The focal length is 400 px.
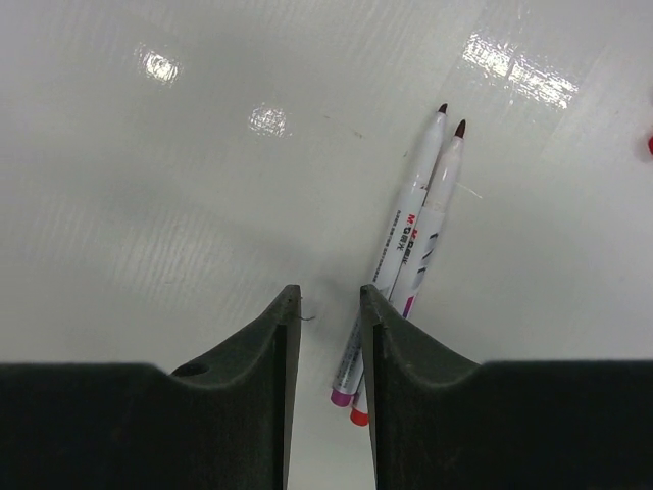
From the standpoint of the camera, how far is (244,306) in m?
0.176

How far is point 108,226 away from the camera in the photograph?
0.563 ft

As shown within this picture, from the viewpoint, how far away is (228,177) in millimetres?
165

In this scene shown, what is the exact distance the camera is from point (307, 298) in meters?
0.174

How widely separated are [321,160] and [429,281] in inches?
2.66

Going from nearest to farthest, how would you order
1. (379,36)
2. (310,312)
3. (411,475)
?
(411,475), (379,36), (310,312)

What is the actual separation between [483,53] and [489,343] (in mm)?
119

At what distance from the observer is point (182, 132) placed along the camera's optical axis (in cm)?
16.2

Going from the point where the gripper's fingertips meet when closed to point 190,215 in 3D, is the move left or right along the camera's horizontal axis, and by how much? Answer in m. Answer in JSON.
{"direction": "left", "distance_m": 0.059}

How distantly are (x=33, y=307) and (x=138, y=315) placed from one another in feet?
0.163

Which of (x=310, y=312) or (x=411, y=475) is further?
(x=310, y=312)

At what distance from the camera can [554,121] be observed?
15.6cm

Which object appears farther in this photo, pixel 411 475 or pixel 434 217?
pixel 434 217

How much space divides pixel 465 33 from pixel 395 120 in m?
0.041

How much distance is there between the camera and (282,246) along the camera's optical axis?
17.0 centimetres

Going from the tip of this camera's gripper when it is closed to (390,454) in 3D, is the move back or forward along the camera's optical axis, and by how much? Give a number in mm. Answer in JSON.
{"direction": "back", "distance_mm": 73}

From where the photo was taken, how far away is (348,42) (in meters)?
0.153

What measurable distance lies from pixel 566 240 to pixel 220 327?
0.501 ft

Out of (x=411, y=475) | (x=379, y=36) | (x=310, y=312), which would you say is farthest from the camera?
(x=310, y=312)

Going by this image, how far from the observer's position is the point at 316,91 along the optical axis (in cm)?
15.7

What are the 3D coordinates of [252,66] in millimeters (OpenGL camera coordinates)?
(-32, 72, -156)

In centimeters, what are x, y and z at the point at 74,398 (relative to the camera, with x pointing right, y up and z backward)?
(-2.2, -1.2, -3.3)

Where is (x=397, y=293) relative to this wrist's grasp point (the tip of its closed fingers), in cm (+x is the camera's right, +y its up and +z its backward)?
(2.8, -0.2, -2.1)

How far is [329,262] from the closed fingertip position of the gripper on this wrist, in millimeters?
24

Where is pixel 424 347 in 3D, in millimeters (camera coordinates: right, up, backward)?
(20, -21, -88)

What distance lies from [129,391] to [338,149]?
13.9cm

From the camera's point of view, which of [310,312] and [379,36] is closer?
[379,36]
